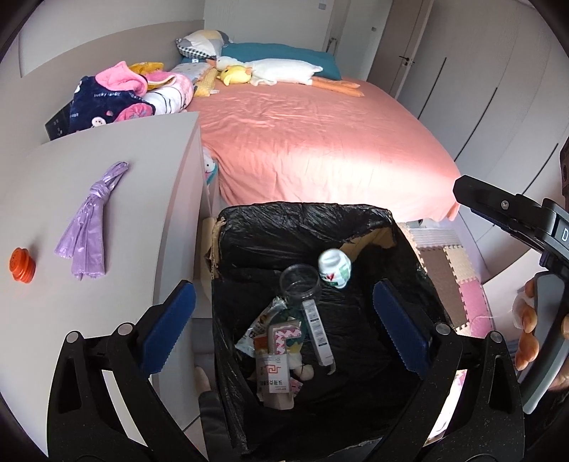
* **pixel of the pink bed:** (313, 142)
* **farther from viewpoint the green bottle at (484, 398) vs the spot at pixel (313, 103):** can't see any green bottle
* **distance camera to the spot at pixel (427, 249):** 49.1 in
